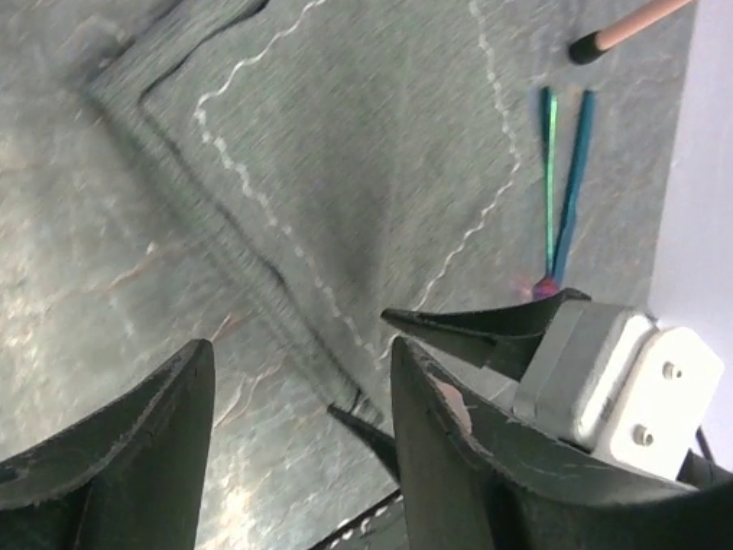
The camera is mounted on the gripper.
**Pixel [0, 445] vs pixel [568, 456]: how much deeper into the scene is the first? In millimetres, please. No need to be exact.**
145 mm

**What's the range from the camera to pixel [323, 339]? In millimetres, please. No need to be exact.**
342 mm

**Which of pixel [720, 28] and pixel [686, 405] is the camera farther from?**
pixel [720, 28]

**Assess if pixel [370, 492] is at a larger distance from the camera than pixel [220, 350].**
yes

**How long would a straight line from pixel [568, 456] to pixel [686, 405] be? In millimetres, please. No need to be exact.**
116 mm

